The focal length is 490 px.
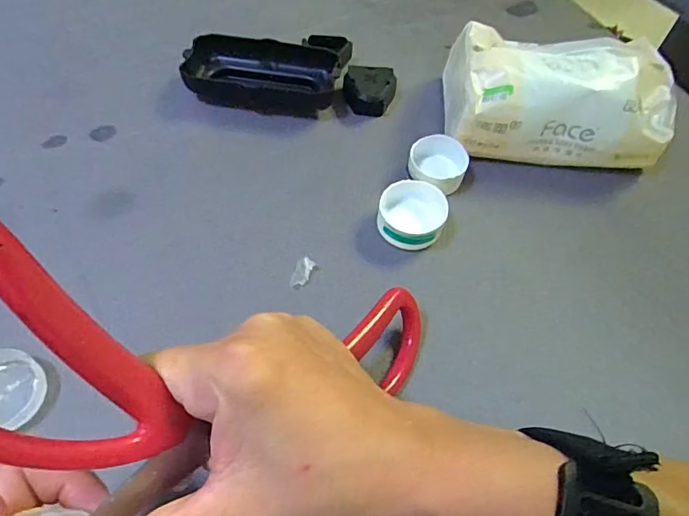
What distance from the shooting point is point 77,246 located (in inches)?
11.65

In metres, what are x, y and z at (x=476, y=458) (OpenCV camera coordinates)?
(0.046, 0.070, 0.171)

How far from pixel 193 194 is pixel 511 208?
0.689 ft

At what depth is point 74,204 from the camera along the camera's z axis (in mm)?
314

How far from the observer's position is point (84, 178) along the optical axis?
32.5 cm

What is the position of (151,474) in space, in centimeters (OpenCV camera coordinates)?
(-6.3, 7.1, 15.9)

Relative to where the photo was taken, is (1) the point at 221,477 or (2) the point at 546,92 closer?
(1) the point at 221,477

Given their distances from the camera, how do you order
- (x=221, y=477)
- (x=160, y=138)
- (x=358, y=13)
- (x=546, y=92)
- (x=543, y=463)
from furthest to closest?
1. (x=358, y=13)
2. (x=160, y=138)
3. (x=546, y=92)
4. (x=543, y=463)
5. (x=221, y=477)

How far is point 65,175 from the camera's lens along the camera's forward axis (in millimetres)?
327

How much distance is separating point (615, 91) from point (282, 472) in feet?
0.976

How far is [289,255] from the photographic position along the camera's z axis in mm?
299

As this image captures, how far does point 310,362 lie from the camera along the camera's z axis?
17.1 cm

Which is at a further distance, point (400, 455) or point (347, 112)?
point (347, 112)

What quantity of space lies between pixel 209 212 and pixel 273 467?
197 millimetres

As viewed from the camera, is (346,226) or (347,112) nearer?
(346,226)

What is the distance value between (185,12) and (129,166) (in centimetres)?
18.1

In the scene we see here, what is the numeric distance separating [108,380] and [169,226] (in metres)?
0.172

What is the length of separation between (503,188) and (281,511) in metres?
0.257

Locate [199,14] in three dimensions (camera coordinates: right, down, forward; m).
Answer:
(-0.125, -0.211, 0.423)

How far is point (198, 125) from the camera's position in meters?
0.351

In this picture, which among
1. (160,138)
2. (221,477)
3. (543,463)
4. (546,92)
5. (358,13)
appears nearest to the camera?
(221,477)

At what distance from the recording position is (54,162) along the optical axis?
1.091ft

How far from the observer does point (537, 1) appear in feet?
1.515
